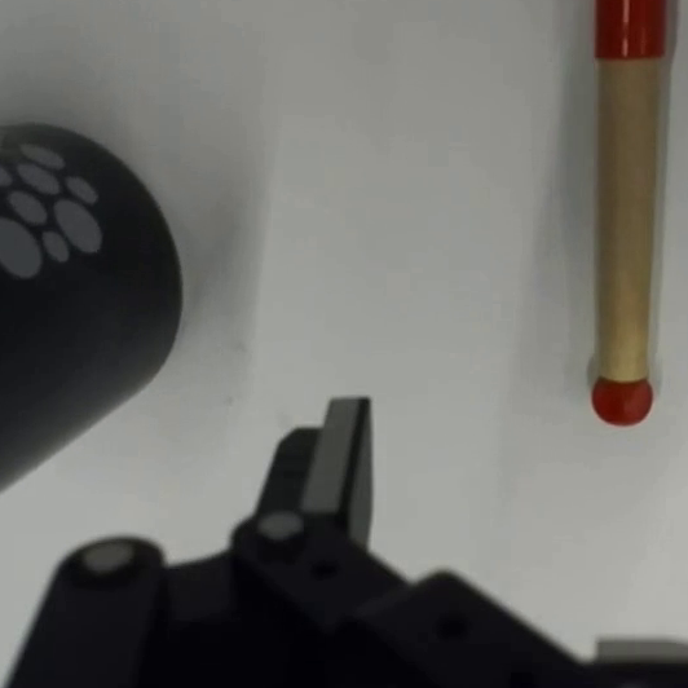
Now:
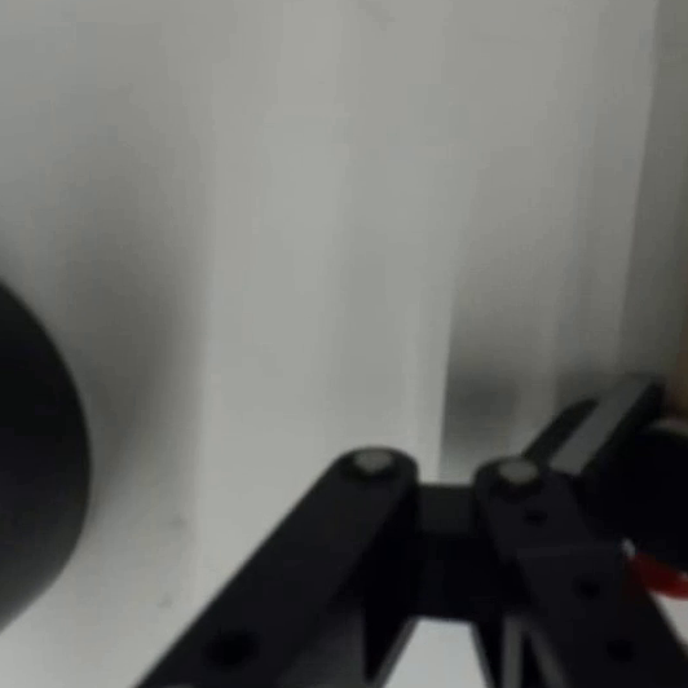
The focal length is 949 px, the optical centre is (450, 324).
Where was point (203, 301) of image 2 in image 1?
[267, 190]
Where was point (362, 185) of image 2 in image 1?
[383, 117]
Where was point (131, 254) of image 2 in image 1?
[218, 152]
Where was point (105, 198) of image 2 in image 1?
[202, 111]
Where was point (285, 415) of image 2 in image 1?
[319, 276]
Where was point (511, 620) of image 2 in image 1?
on the gripper
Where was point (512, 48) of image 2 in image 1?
[496, 27]
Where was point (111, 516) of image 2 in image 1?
[194, 336]
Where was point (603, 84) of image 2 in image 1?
[558, 59]
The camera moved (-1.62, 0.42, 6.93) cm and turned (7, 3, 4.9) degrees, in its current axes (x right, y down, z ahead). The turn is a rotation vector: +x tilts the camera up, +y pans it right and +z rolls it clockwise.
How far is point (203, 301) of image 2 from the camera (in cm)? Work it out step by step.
In image 1: (267, 190)
Lens distortion: small
With the camera's turn undone = (267, 190) rotated by (-7, -3, -4.9) degrees = (211, 324)
Shift in y = 324 - 301 = 23 px
Pixels from centre = 324 - 324 = 0 px
Depth = (focal length * move down - pixels from centre * move ahead) / shift = (949 * 0.42 - 0 * 6.93) / 23 = (398.58 - 0) / 23 = 398.58 / 23 = 17.3 cm
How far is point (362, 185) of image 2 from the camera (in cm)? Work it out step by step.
In image 1: (383, 117)
Lens distortion: small
With the camera's turn undone = (383, 117) rotated by (-7, -3, -4.9) degrees = (322, 243)
Shift in y = 243 - 185 = 58 px
Pixels from centre = 243 - 324 = -81 px
Depth = (focal length * move down - pixels from centre * move ahead) / shift = (949 * 0.42 - (-81) * 6.93) / 58 = (398.58 - (-561.33)) / 58 = 959.91 / 58 = 16.6 cm
